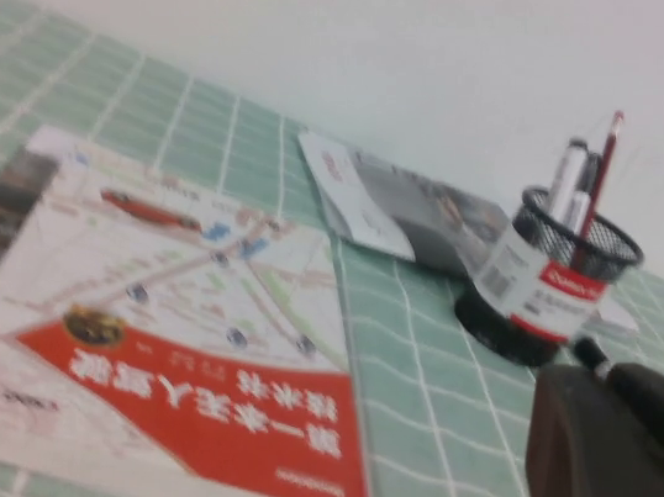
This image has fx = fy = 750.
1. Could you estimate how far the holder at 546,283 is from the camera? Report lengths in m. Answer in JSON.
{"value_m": 0.511}
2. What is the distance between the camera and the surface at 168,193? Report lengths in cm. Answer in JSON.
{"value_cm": 46.6}
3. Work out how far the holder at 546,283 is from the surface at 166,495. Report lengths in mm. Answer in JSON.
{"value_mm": 317}
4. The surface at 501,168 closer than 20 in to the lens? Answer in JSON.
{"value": false}
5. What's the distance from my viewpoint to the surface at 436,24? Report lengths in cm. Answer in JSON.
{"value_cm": 76.4}
